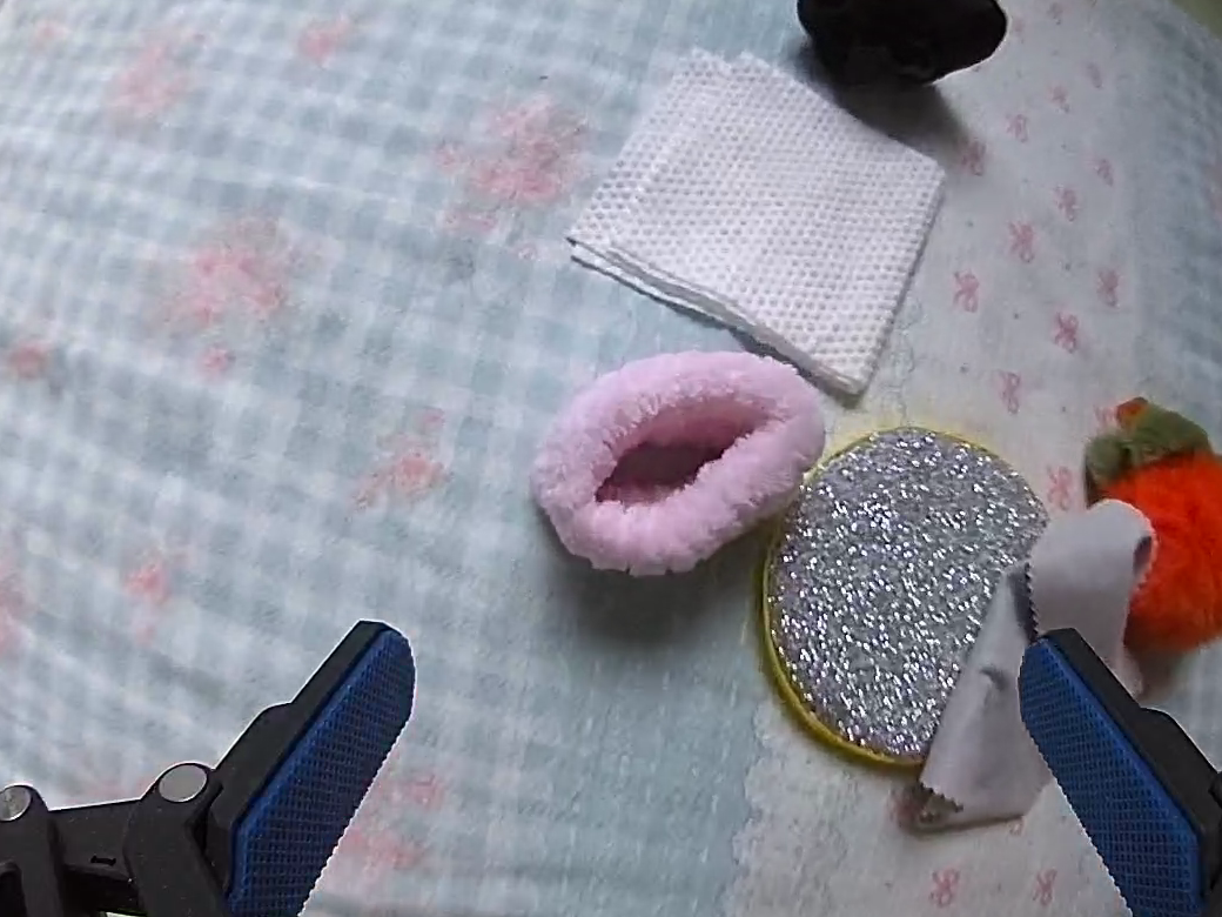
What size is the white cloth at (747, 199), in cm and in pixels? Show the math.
Physical size: about 10.7 cm
Edge pixels: (629, 140), (908, 279)
Size in the image = sqrt((908 - 629)^2 + (279 - 140)^2) = 312 px
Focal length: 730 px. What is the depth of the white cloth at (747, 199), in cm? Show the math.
Depth = focal length * physical size / size in the image = 730 * 10.7 / 312 = 25.0 cm
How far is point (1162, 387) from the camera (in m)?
0.27
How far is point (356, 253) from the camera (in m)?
0.21
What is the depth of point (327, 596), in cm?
18.8
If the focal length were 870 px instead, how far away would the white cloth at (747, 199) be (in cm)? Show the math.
Depth = focal length * physical size / size in the image = 870 * 10.7 / 312 = 29.8 cm
